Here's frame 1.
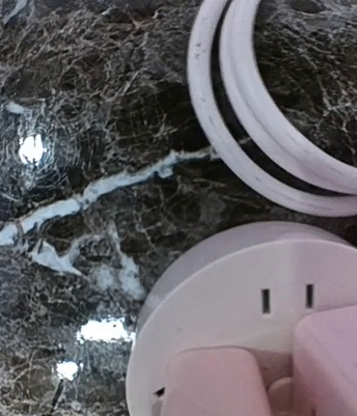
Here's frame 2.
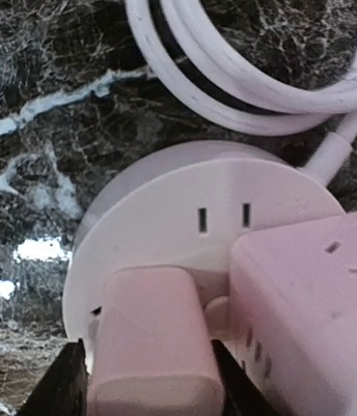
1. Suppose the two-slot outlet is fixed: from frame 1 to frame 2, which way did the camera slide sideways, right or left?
right
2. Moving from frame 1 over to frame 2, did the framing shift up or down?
down
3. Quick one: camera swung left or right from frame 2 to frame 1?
left
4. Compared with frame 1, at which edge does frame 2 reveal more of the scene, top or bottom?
bottom
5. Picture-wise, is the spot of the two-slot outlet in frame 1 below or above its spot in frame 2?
below
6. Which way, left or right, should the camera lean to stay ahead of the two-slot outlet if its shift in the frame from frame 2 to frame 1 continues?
right
